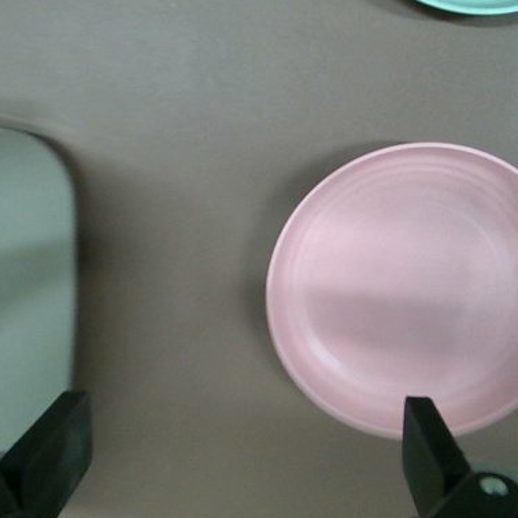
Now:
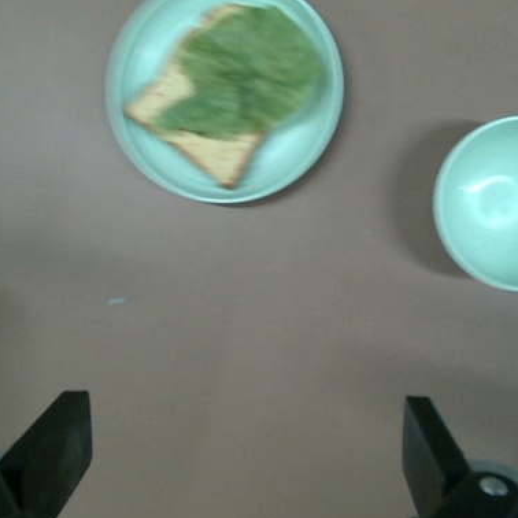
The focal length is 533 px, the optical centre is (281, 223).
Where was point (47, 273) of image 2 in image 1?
[227, 152]
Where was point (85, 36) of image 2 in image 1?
out of view
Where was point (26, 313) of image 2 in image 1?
[204, 211]
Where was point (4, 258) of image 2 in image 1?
[162, 138]
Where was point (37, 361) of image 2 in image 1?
[228, 273]
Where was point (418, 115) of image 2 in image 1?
out of view
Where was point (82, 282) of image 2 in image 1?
[281, 160]
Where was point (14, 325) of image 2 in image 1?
[189, 230]
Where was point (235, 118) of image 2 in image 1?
out of view
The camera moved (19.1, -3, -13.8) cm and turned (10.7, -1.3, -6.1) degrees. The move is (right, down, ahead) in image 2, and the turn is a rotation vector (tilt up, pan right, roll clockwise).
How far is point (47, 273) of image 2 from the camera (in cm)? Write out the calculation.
Match in image 1: (227, 152)
Lens distortion: small
Without the rotation = (227, 152) rotated by (-10.7, 1.3, 6.1) degrees = (242, 247)
Parallax in x = 242 - 47 = 195 px
Pixels from centre = 242 - 281 = -39 px
Depth = (focal length * move right - pixels from centre * move ahead) / parallax = (533 * 19.1 - (-39) * (-13.8)) / 195 = (10180.3 - 538.2) / 195 = 9642.1 / 195 = 49.4 cm
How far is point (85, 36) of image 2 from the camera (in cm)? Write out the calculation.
Match in image 1: out of view, so can't triangulate
Estimated depth: about 48.6 cm
